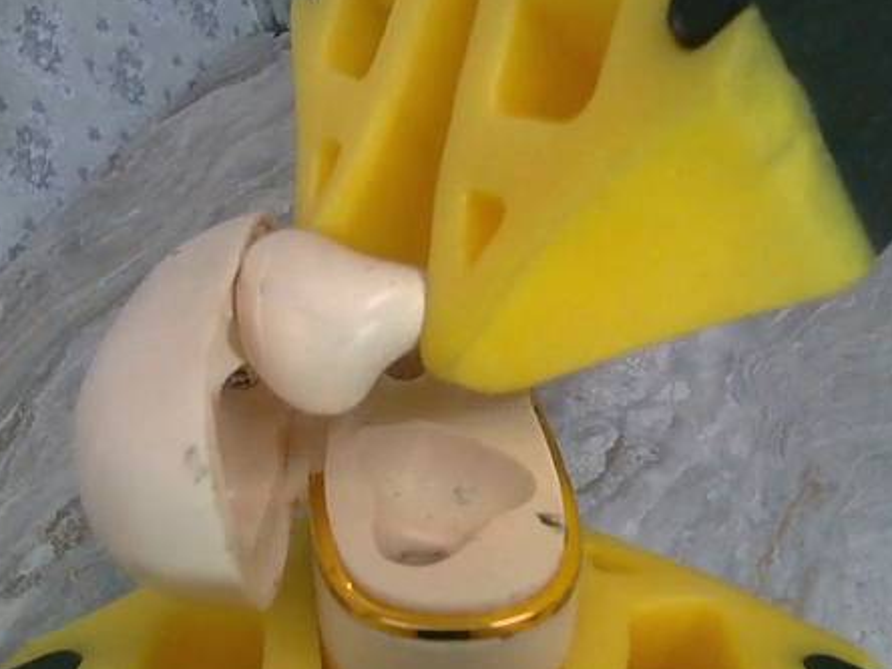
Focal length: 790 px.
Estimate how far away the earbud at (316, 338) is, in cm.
5.7
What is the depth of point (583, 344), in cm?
6.2
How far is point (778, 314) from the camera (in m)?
0.383
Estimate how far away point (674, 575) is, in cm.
7.1
